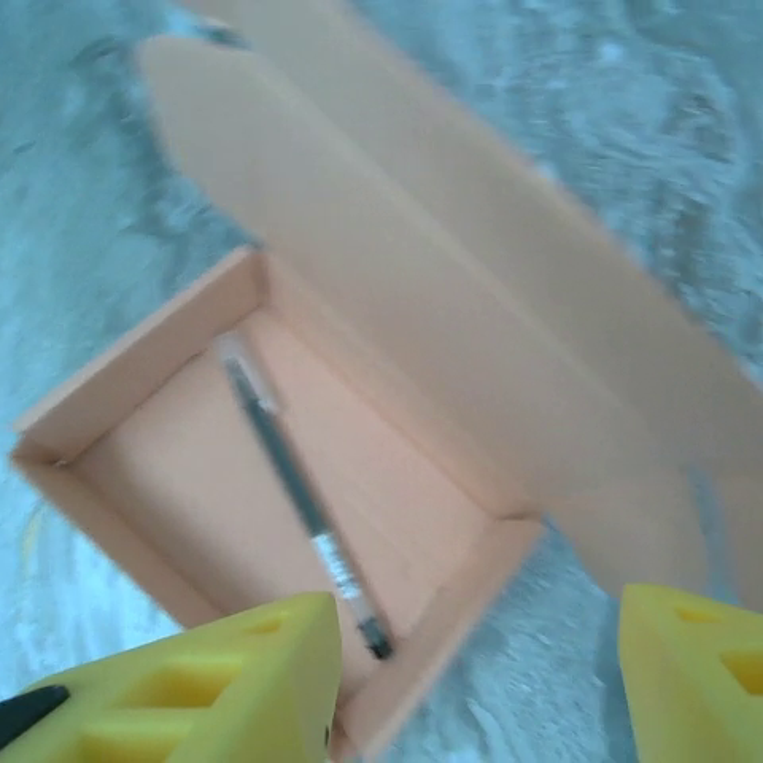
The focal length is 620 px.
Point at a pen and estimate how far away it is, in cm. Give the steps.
Position in the image: (256, 398)
Edges: (224, 334), (385, 657)
Apparent size = sqrt((385 - 224)^2 + (657 - 334)^2) = 361 px
Actual size ≈ 14.7 cm
Distance = focal length * actual size / apparent size = 620 * 14.7 / 361 = 25.2 cm
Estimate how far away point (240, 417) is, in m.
0.25
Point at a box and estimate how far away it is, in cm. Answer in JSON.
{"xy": [479, 366], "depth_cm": 17.6}
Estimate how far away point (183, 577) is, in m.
0.23
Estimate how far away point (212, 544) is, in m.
0.24
